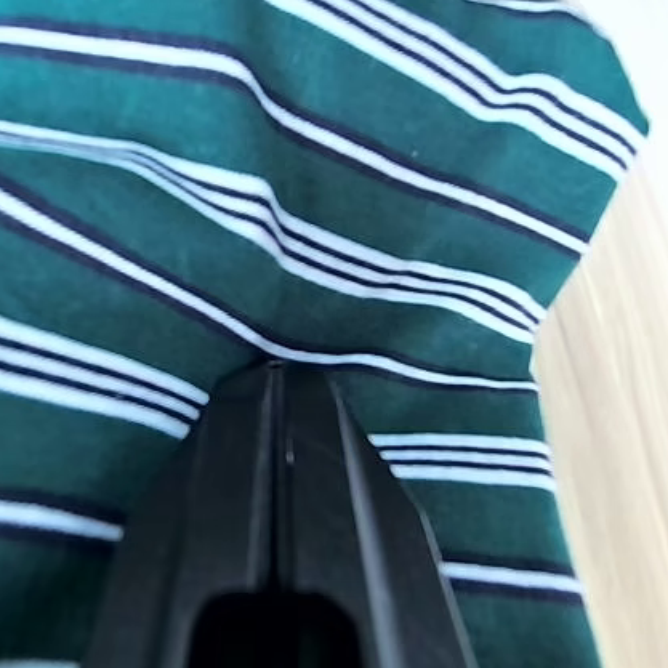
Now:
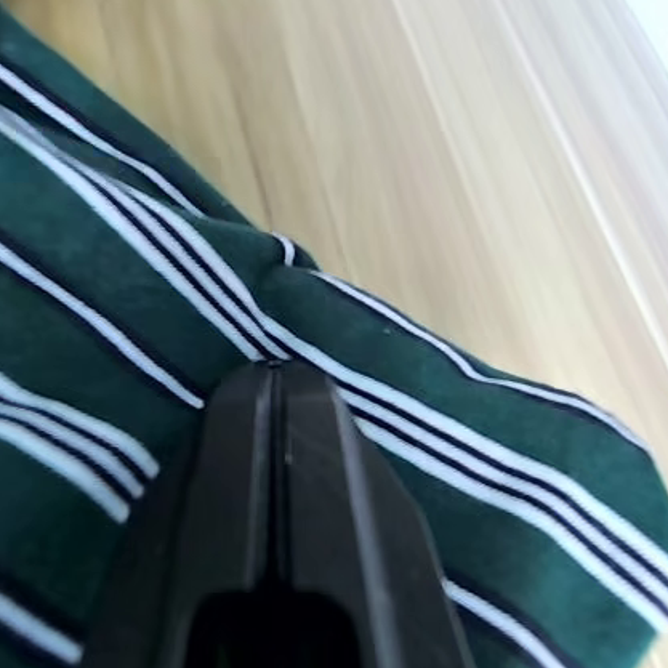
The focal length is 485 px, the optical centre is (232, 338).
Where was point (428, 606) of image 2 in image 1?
on the gripper
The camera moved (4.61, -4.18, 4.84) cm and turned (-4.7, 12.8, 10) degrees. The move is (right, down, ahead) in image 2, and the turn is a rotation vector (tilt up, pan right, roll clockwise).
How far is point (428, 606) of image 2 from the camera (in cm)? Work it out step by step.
Same point in image 1: it moves with the camera, so can't triangulate
Depth by eye ≈ 5.3 cm
